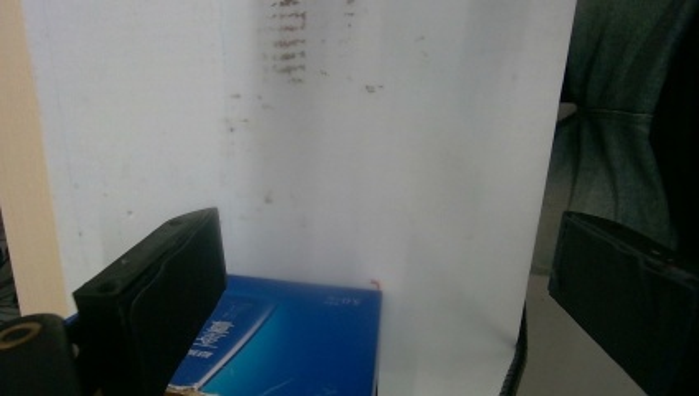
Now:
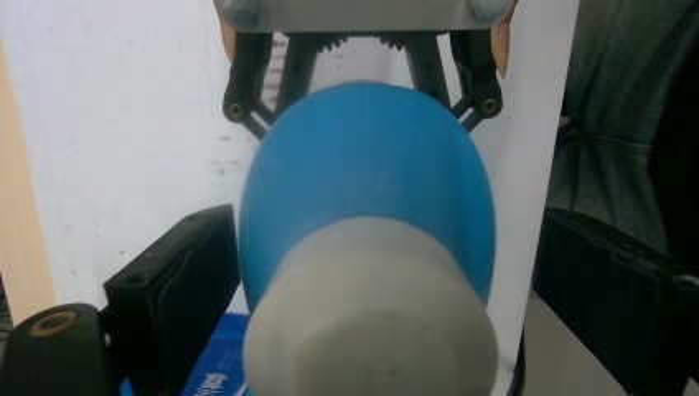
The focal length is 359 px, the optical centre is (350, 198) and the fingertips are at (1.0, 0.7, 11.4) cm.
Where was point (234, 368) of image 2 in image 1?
[240, 318]
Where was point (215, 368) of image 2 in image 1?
[221, 317]
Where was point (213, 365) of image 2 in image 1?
[219, 314]
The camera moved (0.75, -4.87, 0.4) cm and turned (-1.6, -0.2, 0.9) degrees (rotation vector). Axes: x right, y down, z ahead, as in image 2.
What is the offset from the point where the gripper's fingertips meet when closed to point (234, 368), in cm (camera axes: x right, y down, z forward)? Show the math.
Same point in image 1: (240, 318)
Lens distortion: small
Without the rotation = (240, 318) rotated by (1.6, 0.2, -0.9) degrees = (244, 309)
Parallax in y = 309 - 368 = -59 px
Pixels from centre = 309 - 198 = 111 px
Depth = (focal length * move down - pixels from centre * move ahead) / parallax = (359 * (-4.87) - 111 * 0.4) / (-59) = (-1748.33 - 44.4) / (-59) = -1792.73 / (-59) = 30.4 cm
Right of the camera ~ -9.8 cm
Down from the camera ~ 14.5 cm
Offset = (right, down, depth) - fingertips = (-9.8, 14.5, 30.4) - (1.0, 0.7, 11.4) = (-10.8, 13.8, 19.0) cm
Between the fingers? no
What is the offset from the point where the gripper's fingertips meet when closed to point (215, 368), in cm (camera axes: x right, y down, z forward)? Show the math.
Same point in image 1: (221, 317)
Lens distortion: small
Without the rotation = (221, 317) rotated by (1.6, 0.2, -0.9) degrees = (225, 308)
Parallax in y = 308 - 368 = -60 px
Pixels from centre = 308 - 198 = 110 px
Depth = (focal length * move down - pixels from centre * move ahead) / parallax = (359 * (-4.87) - 110 * 0.4) / (-60) = (-1748.33 - 44) / (-60) = -1792.33 / (-60) = 29.9 cm
Right of the camera ~ -11.3 cm
Down from the camera ~ 14.3 cm
Offset = (right, down, depth) - fingertips = (-11.3, 14.3, 29.9) - (1.0, 0.7, 11.4) = (-12.3, 13.6, 18.5) cm
Between the fingers? no
